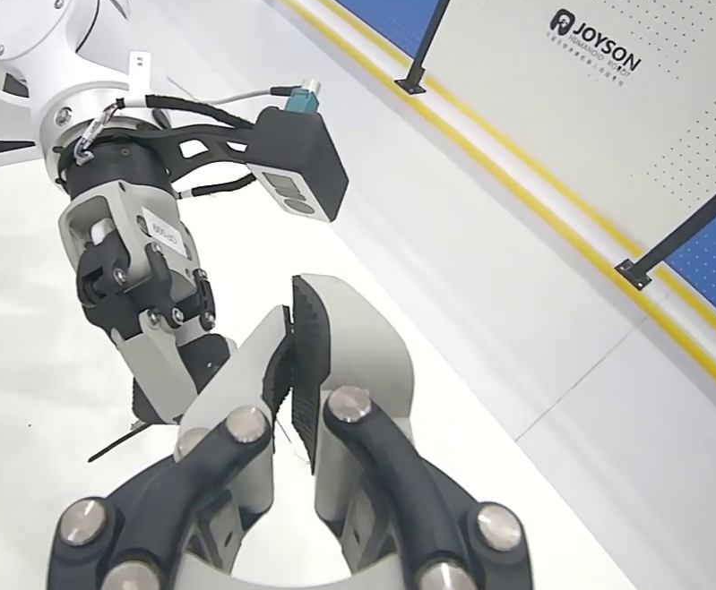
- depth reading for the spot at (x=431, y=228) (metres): 1.58
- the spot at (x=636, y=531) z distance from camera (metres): 1.19
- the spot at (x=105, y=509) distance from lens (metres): 0.07
